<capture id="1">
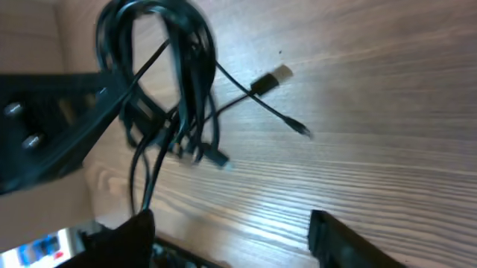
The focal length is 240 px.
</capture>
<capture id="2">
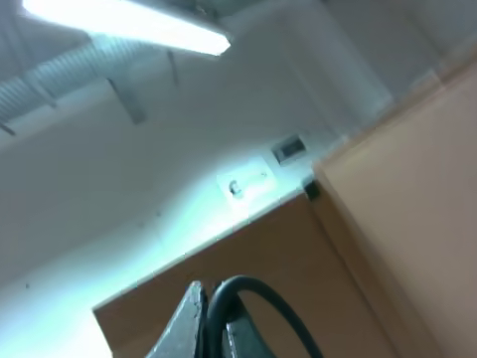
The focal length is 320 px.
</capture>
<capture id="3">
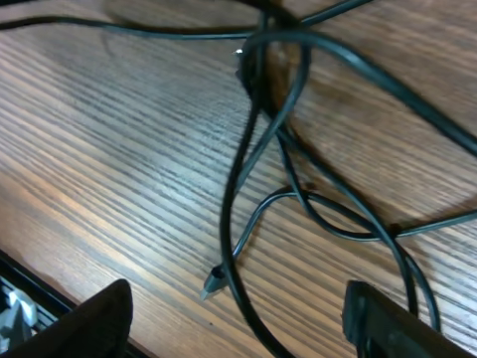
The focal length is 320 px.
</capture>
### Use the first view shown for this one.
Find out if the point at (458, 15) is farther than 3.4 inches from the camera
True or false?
true

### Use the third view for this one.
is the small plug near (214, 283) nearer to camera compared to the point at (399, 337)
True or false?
false

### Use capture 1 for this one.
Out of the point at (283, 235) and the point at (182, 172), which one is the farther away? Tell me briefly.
the point at (182, 172)

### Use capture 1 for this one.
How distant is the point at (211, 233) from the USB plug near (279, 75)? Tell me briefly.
Estimated: 13 inches.

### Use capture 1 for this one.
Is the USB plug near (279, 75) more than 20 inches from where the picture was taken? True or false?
false

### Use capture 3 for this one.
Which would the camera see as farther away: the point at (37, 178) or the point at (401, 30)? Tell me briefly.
The more distant is the point at (37, 178).

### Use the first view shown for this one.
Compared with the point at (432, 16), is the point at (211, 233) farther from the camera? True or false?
true

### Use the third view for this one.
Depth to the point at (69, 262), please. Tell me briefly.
Close to 11 inches.

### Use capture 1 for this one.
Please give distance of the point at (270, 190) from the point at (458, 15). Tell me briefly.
Roughly 11 inches in a straight line.

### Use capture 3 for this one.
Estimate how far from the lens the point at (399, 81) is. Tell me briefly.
I'd say 4 inches.

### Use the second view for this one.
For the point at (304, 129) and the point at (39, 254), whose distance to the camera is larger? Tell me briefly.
The point at (304, 129).

